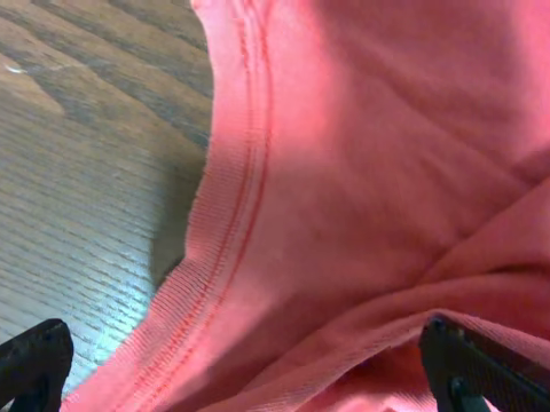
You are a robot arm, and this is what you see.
Input: Estimate how far from the lens the surface at (162, 381) is. (in mm) Digits only.
Output: 133
Input: From where this photo was taken, how far away is the surface at (162, 342), in mm? Digits only.
Output: 134
Input: What's the depth of the surface at (369, 208) in this frame, in mm? Digits only.
Output: 137
Input: Estimate depth: the ribbed hem at (222, 230). (in mm) Digits only.
Output: 135
Input: I'd like to know the distance between the surface at (445, 30) and the ribbed hem at (222, 230). (in mm) Digits only.
Output: 108
Input: Please give distance of the surface at (162, 342) from the surface at (185, 174). (in mm) Digits only.
Output: 63
Input: How far does the camera sit from the surface at (321, 129), in mm? Digits only.
Output: 137
Input: How much distance separates the camera from the surface at (185, 174), in mm? Digits only.
Output: 135
